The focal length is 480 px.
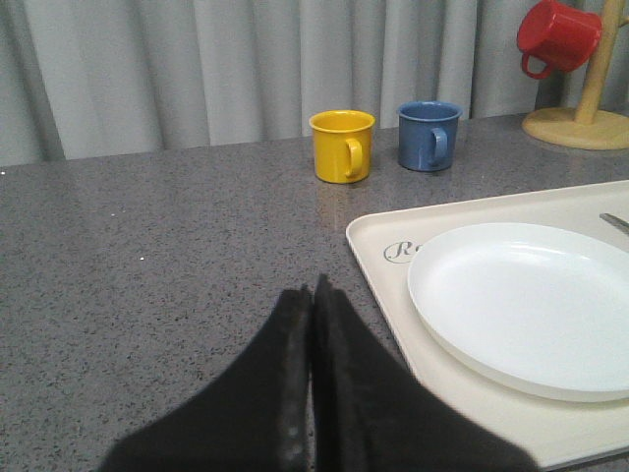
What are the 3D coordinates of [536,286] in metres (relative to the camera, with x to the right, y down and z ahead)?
(0.175, 0.057, 0.385)

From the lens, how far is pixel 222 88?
682mm

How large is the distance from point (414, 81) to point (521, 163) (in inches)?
8.64

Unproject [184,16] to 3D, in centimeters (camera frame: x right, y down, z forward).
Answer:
(-17.4, -26.2, 64.4)

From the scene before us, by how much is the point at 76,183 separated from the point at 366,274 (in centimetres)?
41.3

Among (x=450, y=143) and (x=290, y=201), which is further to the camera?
(x=450, y=143)

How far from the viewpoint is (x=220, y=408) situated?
0.067 meters

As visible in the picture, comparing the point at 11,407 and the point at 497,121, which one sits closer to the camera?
the point at 11,407

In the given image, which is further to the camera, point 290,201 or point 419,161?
point 419,161

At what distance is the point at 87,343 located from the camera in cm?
35.1

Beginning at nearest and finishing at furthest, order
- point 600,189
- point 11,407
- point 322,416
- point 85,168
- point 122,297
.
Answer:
point 322,416 < point 11,407 < point 122,297 < point 600,189 < point 85,168

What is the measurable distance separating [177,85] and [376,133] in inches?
11.79

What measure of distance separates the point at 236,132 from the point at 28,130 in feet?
0.910

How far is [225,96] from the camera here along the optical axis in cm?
68.8

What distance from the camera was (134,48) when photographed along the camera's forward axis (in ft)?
2.090

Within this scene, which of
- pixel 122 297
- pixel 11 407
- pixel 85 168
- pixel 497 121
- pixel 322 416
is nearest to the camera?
pixel 322 416

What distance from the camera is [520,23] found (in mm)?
728

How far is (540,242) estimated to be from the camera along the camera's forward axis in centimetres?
42.4

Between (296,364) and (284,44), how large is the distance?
0.663 m

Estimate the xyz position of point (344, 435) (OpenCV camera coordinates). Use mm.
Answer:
(4, 32, 71)

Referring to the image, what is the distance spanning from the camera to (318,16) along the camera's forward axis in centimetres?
66.8

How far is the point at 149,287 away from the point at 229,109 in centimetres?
35.9

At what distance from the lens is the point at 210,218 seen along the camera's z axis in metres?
0.512
